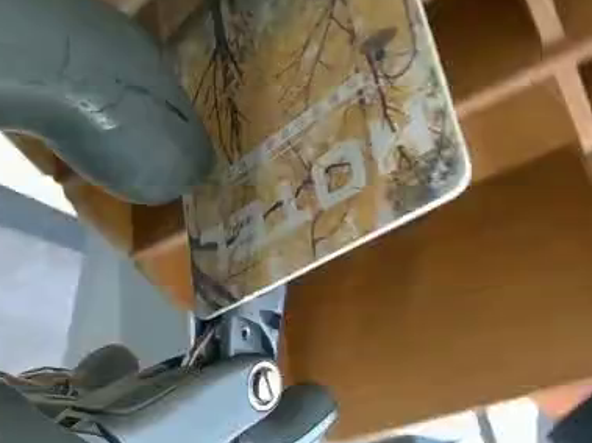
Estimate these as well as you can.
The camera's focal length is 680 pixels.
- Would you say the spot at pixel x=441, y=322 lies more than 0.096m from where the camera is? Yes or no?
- yes
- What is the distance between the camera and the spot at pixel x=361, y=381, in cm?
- 21.4cm from the camera.
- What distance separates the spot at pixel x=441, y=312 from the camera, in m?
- Its depth is about 0.210m.
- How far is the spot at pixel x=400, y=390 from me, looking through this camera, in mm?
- That's 208mm.
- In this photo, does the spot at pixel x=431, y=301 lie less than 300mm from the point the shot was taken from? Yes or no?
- yes
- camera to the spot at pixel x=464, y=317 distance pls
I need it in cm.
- About 20.6cm.
